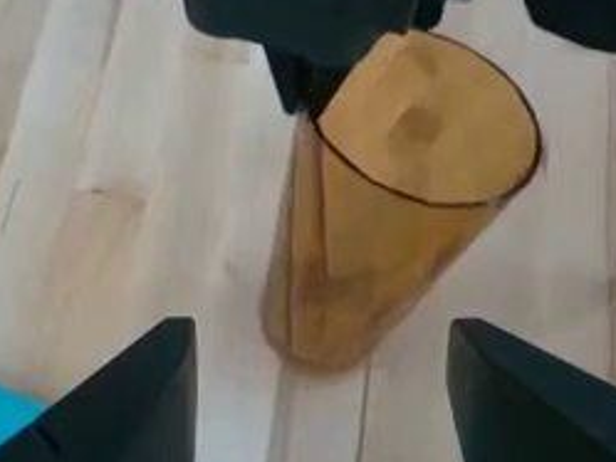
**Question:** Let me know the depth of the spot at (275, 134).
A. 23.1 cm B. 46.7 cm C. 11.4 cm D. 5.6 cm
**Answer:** B

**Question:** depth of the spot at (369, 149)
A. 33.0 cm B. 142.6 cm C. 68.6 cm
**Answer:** A

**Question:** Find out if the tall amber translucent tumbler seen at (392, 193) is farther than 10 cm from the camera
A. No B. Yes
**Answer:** B

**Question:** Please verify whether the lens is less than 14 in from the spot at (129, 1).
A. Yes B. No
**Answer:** B

